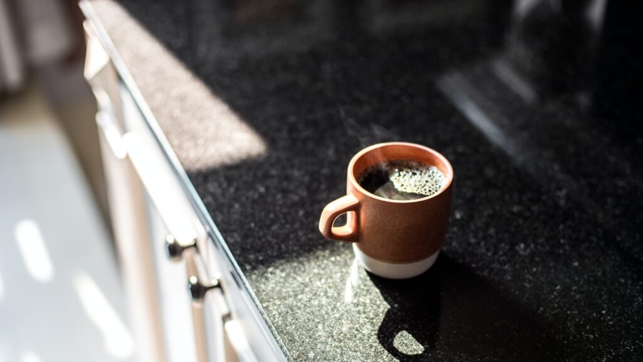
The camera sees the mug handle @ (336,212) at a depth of 85 cm.
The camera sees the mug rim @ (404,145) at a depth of 91 cm.
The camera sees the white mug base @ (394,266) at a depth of 88 cm.
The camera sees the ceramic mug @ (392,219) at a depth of 85 cm.
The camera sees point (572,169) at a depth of 104 cm.
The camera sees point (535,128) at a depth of 110 cm.
